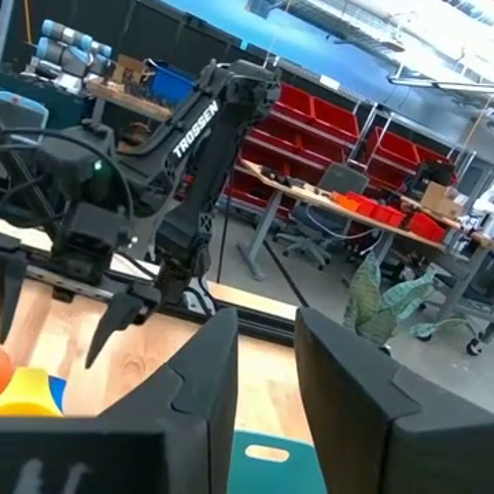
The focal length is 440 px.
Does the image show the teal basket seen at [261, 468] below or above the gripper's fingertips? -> below
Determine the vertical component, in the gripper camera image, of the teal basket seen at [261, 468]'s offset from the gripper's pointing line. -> down by 30.0 cm
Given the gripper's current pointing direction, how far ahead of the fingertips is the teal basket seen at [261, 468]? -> 23.7 cm
